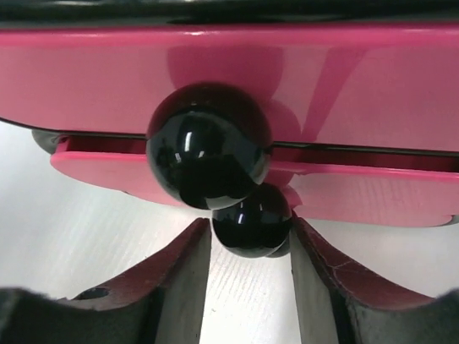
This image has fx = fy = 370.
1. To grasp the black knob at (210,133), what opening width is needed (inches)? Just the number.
1.1
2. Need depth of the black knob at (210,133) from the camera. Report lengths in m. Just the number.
0.077
